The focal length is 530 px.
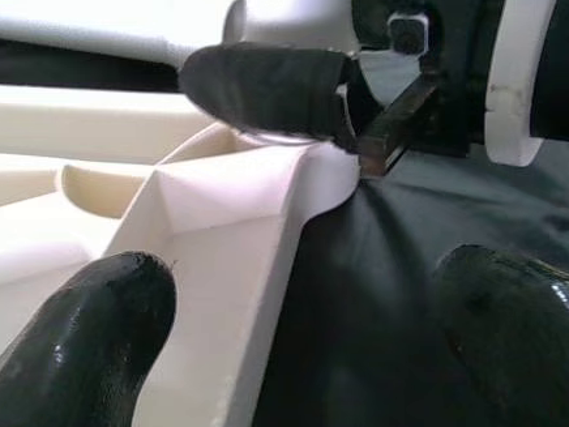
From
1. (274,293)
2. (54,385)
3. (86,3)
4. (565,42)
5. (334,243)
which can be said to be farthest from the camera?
(86,3)

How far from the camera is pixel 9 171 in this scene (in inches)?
7.80

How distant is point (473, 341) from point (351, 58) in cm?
8.5

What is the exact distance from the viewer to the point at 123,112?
222 mm

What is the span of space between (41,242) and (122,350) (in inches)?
4.77

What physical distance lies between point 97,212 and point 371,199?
11.6 cm

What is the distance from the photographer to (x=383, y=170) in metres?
0.14

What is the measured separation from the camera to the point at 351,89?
0.474 feet

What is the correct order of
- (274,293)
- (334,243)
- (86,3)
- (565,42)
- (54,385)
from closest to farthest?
1. (54,385)
2. (565,42)
3. (274,293)
4. (334,243)
5. (86,3)

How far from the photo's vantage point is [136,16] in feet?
0.94

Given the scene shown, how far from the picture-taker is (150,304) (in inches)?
3.41

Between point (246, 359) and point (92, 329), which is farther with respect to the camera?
point (246, 359)

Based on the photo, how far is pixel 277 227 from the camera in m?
0.18

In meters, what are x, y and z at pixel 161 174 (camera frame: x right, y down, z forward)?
(-0.043, -0.014, 0.187)

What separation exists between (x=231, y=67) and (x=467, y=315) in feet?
0.34

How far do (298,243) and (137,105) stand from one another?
0.09m

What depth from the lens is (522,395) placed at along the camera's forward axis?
7.2cm

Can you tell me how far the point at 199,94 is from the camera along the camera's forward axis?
17.9 centimetres

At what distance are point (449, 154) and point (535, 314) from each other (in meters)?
0.10

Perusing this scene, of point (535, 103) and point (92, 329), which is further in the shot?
point (535, 103)

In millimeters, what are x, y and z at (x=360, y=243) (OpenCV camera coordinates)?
(31, 12, 217)

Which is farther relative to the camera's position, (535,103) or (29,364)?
(535,103)

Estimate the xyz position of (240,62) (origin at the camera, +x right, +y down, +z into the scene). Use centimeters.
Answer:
(-1.3, -4.4, 16.0)
